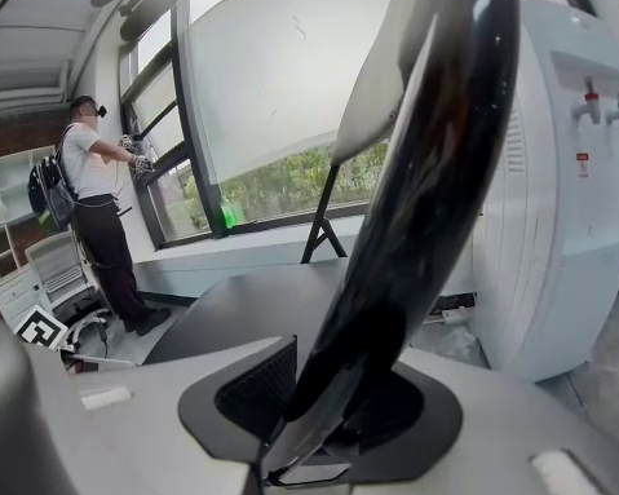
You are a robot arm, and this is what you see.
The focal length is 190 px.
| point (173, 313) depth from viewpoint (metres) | 1.184 |
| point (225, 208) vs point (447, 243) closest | point (447, 243) |
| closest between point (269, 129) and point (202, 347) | point (202, 347) |
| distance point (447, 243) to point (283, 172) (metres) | 1.087 |
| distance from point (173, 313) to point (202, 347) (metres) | 1.254 |
